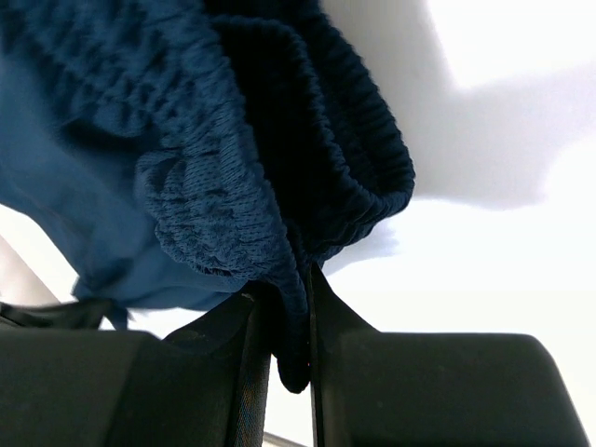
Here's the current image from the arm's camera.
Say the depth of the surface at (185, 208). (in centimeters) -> 12.8 centimeters.
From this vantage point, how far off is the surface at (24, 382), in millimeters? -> 31 millimeters.
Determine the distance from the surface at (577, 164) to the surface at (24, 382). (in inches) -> 5.0 inches.
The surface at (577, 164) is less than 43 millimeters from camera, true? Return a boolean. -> False
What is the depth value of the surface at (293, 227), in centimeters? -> 12.8 centimeters.
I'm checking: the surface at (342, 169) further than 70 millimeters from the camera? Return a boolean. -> True
